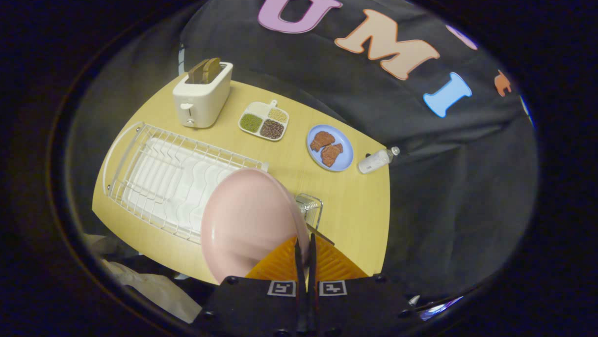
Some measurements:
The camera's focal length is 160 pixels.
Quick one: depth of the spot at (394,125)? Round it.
74 centimetres.
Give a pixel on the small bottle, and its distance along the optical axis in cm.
(377,160), 55 centimetres
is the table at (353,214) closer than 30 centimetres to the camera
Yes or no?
No.
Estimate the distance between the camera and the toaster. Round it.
33 centimetres.
